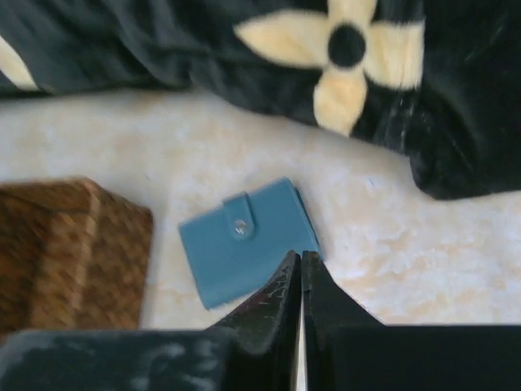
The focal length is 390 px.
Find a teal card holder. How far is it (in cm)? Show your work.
Position in the image: (241, 237)
Endpoints: (190, 266), (307, 215)
Apparent span = sqrt((307 - 190)**2 + (266 - 215)**2) = 128 px
Physical span ~ 10.4 cm
Distance from the camera = focal length * physical span / apparent span = 390 * 10.4 / 128 = 31.7 cm
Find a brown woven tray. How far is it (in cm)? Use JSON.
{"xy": [43, 242], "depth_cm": 35.8}
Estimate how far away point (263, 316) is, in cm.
8.4
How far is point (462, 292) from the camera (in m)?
0.30
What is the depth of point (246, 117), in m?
0.38
